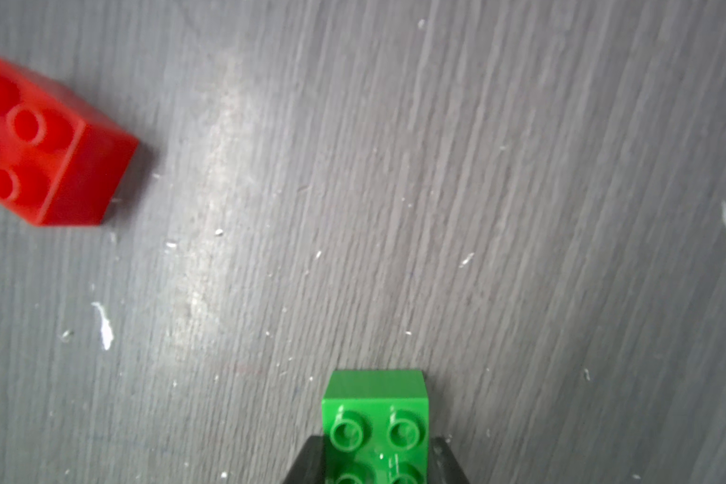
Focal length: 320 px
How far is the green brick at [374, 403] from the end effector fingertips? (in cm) Close to 1.8cm.
